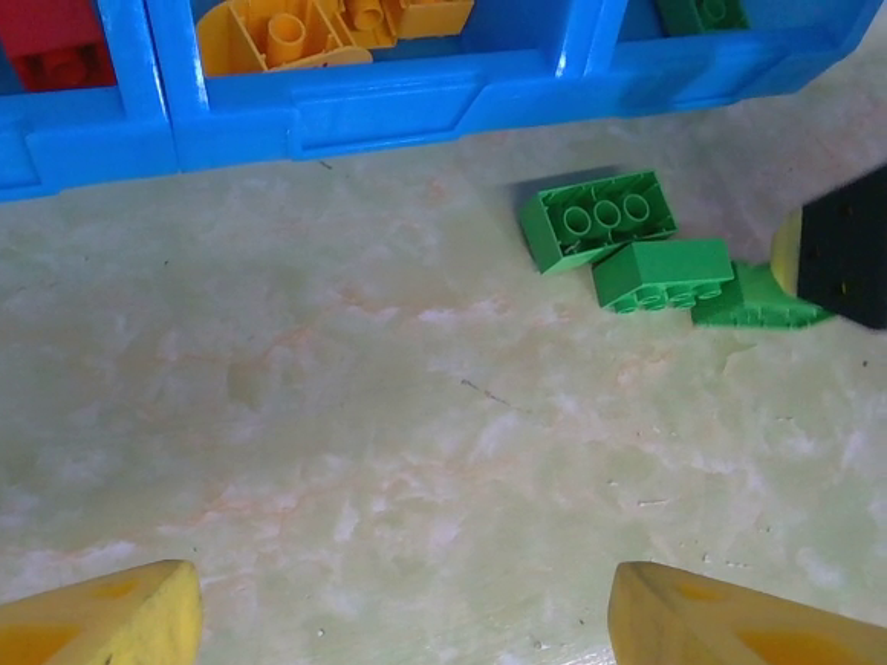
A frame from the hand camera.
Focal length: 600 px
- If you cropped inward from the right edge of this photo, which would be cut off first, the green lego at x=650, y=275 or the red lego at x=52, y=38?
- The green lego
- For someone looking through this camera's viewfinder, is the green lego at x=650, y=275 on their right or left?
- Right
